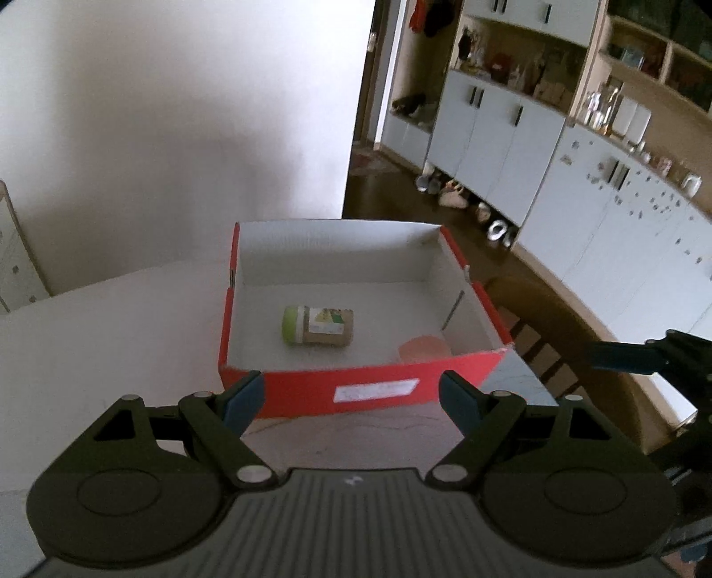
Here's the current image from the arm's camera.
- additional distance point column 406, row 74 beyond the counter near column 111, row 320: 2.0 m
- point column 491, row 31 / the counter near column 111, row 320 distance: 2.7 m
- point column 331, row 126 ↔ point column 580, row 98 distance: 1.4 m
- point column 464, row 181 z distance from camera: 2.2 m
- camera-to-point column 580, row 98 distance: 1.2 m
